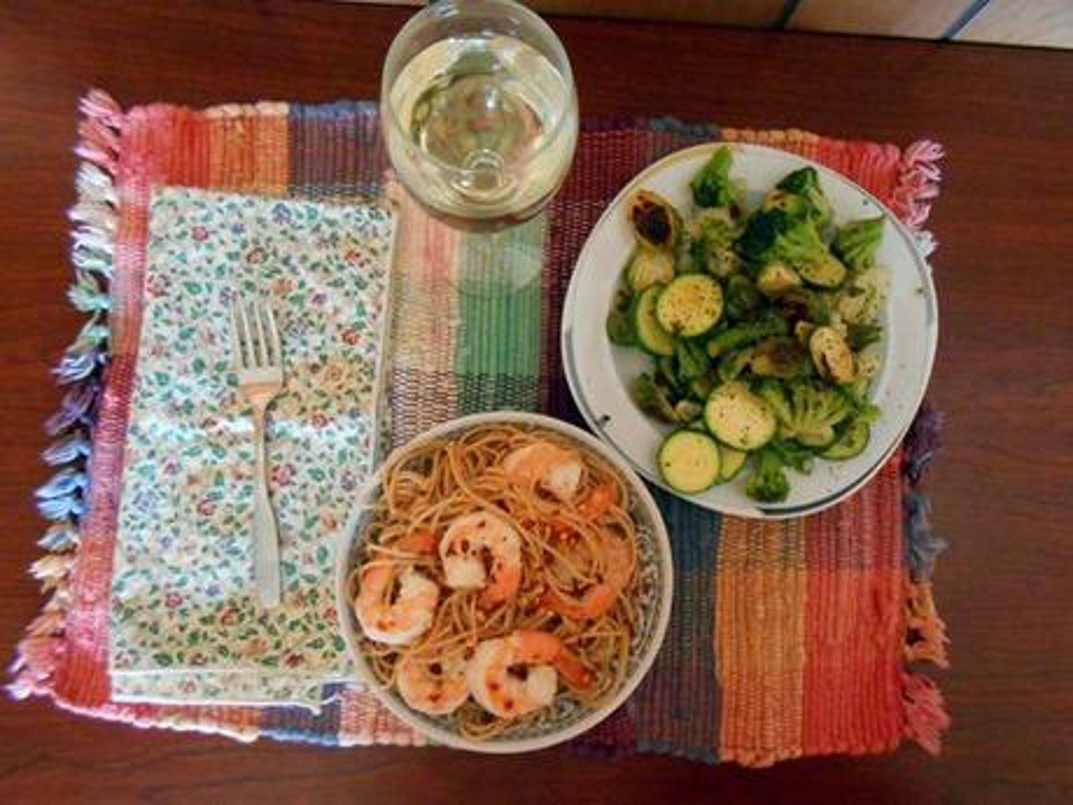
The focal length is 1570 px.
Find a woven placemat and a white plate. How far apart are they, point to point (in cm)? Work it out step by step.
Woven placemat: pixel (451, 358), depth: about 87.8 cm
White plate: pixel (619, 367), depth: about 85.7 cm
Difference across the image: about 9.3 cm
Depth difference = 87.8 - 85.7 = 2.1 cm
Straight-line distance = sqrt(difference across the image^2 + depth difference^2) = sqrt(9.3^2 + 2.1^2) = 9.5 cm
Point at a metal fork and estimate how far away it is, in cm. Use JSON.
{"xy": [260, 397], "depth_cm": 85.2}
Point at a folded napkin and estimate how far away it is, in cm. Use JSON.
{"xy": [213, 449], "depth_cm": 85.2}
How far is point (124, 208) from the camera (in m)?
0.89
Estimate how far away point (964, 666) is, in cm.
87.7
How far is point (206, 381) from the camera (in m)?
0.86
